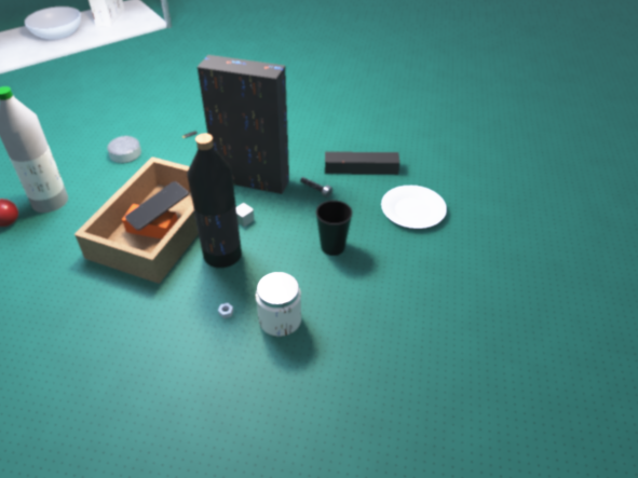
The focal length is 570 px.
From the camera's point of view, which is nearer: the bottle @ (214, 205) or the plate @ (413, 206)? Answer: the bottle
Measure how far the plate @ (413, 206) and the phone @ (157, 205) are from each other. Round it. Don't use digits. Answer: sixty-one centimetres
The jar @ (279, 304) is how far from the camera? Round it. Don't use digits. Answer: one hundred four centimetres
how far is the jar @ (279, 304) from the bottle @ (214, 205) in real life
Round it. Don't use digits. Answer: twenty-four centimetres
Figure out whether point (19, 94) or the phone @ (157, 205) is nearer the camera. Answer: the phone @ (157, 205)
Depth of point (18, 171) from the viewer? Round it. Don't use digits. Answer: one hundred twenty-eight centimetres
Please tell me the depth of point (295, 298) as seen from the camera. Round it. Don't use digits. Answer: one hundred five centimetres
